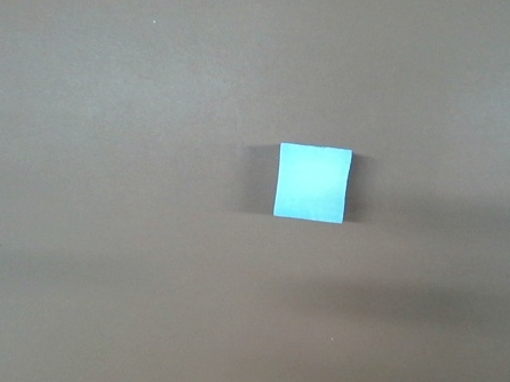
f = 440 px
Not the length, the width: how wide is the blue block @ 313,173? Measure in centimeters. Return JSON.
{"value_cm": 5.7}
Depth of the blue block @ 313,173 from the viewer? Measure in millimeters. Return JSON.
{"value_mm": 365}
